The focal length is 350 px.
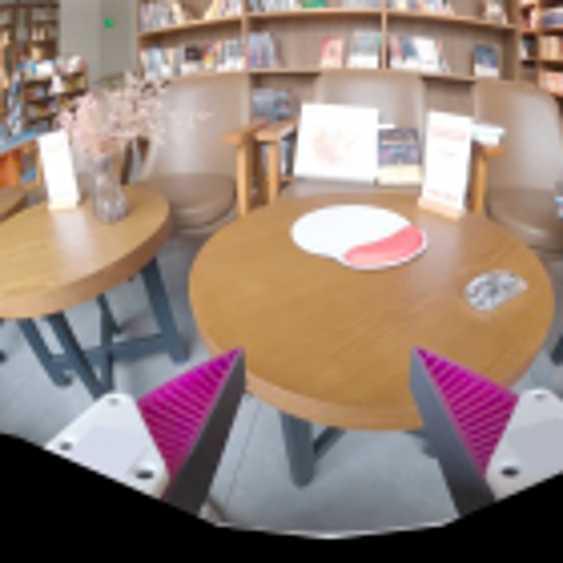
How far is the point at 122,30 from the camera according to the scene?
4.780 m

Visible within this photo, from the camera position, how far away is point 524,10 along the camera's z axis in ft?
8.159

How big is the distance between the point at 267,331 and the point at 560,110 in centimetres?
394.2

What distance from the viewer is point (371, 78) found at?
1.206 m

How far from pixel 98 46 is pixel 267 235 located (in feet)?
22.390

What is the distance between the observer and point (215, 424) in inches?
4.56

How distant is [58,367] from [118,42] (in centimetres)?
651.3

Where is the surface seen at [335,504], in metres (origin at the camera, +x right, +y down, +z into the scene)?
(0.104, 0.547, 0.710)

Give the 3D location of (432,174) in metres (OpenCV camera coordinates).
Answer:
(0.333, -0.231, 0.704)

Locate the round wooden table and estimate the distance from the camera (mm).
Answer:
(263, 335), 441 mm

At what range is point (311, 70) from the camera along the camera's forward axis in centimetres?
197.8

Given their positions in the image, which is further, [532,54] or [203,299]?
[532,54]

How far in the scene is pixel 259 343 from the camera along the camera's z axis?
430mm

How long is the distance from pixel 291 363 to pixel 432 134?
22.56 inches

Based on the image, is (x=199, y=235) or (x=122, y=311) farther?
(x=122, y=311)

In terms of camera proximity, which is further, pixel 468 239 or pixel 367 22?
pixel 367 22

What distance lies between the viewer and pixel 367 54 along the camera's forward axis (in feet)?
5.873

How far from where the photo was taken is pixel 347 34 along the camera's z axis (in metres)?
1.962
